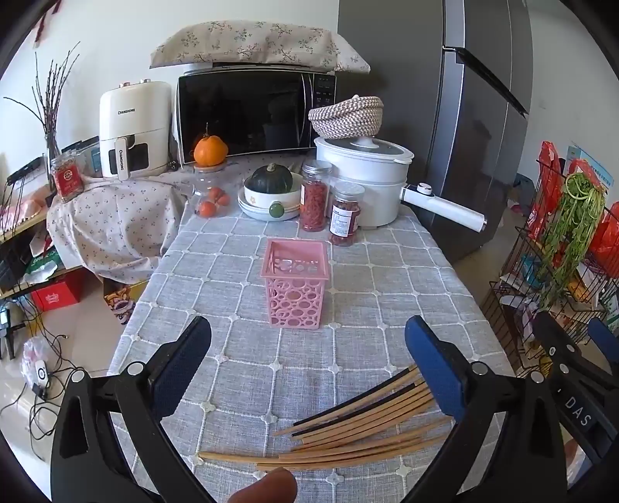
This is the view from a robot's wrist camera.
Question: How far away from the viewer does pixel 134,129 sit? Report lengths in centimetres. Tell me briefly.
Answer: About 45.4 cm from the camera.

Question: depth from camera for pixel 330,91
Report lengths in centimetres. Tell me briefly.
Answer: That's 59.4 cm.

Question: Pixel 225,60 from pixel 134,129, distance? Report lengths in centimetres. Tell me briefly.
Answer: Close to 30.6 cm.

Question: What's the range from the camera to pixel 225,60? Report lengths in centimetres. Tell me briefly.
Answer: I'd say 41.1 cm.

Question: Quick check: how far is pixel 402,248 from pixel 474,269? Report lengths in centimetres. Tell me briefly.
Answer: It's about 75.4 cm.

